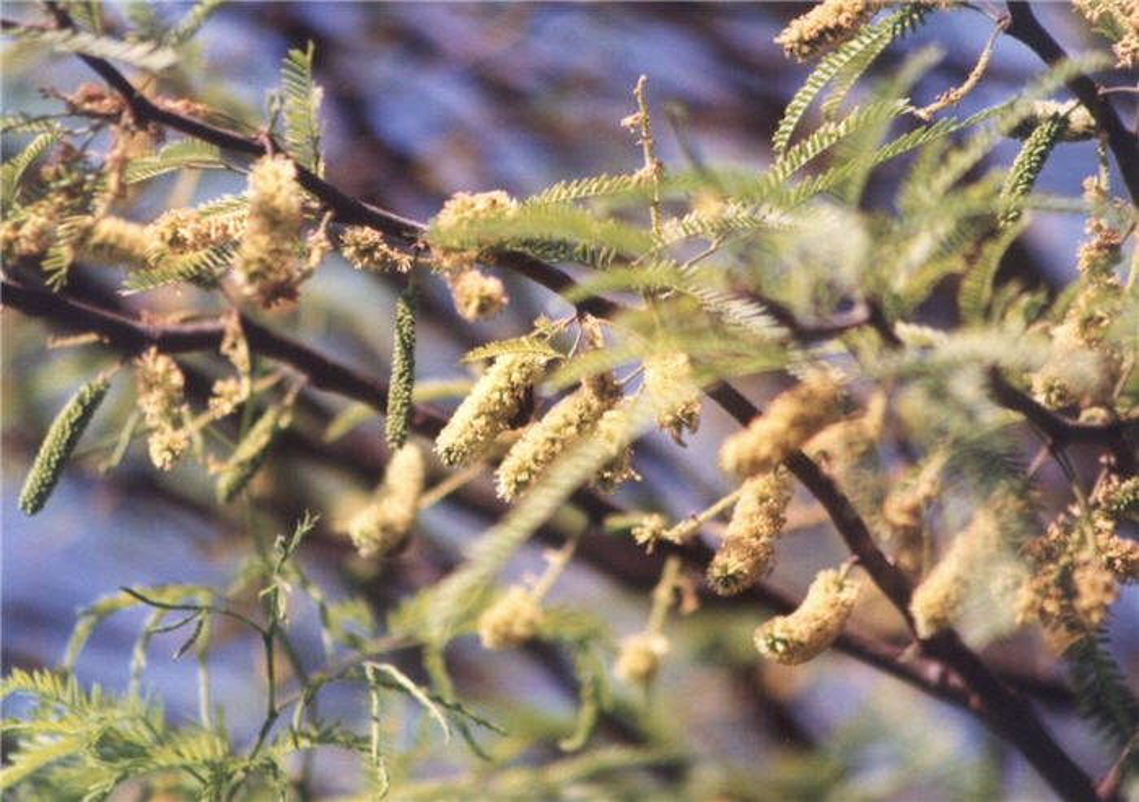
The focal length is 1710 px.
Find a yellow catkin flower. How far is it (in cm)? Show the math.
Pixel: (270, 233)
Edge pixels: (267, 306), (275, 156)
Apparent size = √((275 − 267)² + (306 − 156)²) = 150 px
Actual size ≈ 3.6 cm
Distance from the camera = focal length × actual size / apparent size = 1710 × 3.6 / 150 = 41.0 cm
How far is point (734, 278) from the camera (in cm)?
40.8
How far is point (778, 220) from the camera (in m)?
0.418
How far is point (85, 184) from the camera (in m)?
0.441
